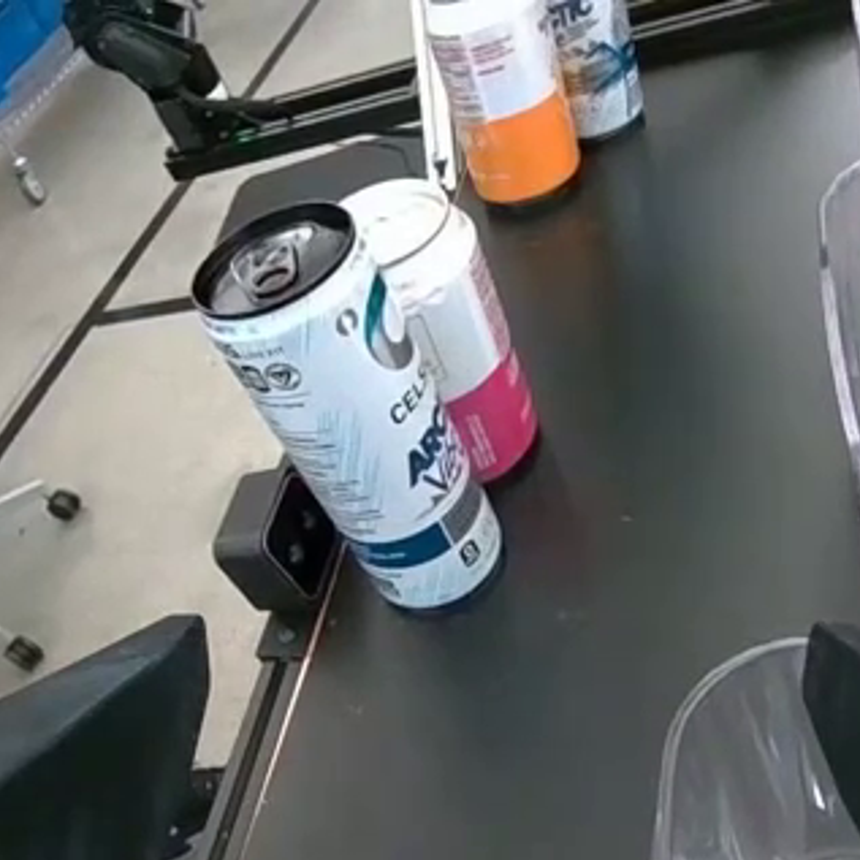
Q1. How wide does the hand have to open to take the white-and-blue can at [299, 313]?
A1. 0.052 m

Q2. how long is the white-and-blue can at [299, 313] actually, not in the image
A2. 0.157 m

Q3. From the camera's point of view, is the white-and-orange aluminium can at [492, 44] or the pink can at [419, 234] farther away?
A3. the white-and-orange aluminium can

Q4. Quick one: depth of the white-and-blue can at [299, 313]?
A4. 0.253 m

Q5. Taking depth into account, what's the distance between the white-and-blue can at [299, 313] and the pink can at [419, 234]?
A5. 0.078 m

